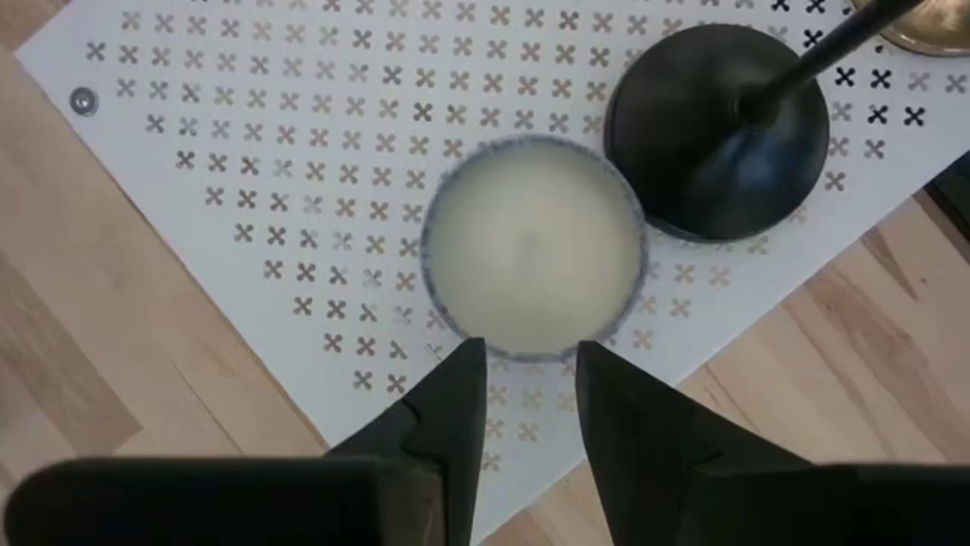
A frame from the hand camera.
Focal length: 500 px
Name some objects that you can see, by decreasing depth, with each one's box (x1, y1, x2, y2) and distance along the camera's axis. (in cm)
black round lamp base: [605, 24, 829, 243], 14.1 cm
white bowl: [421, 135, 647, 361], 13.2 cm

